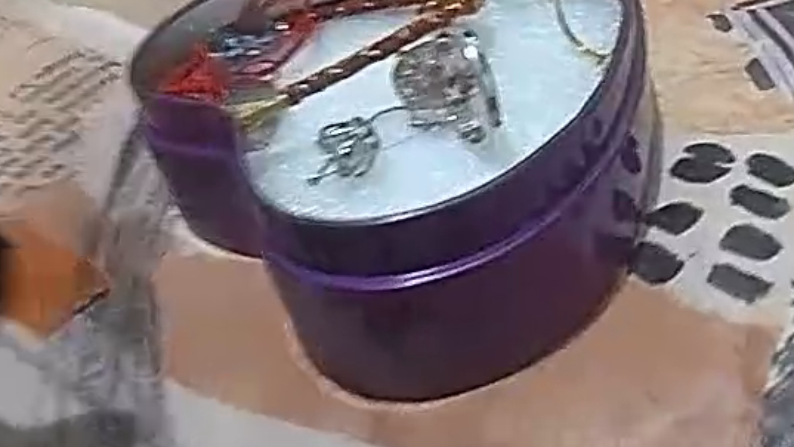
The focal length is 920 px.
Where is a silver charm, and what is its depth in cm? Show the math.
Position in the image: (442, 80)
Edges: (404, 109), (493, 73)
Size in the image = √((493 − 404)² + (109 − 73)²) = 96 px
Physical size ≈ 1.6 cm
Distance from the camera = focal length × physical size ÷ size in the image = 920 × 1.6 ÷ 96 = 15.3 cm
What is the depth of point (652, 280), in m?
0.147
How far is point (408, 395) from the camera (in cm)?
14.0
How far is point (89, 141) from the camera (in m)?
0.181
